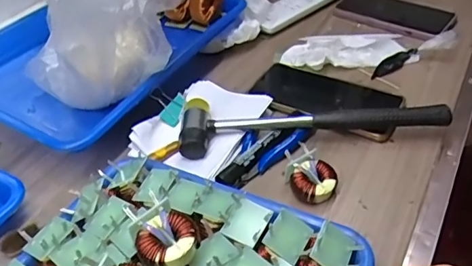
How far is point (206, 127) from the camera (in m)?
0.472
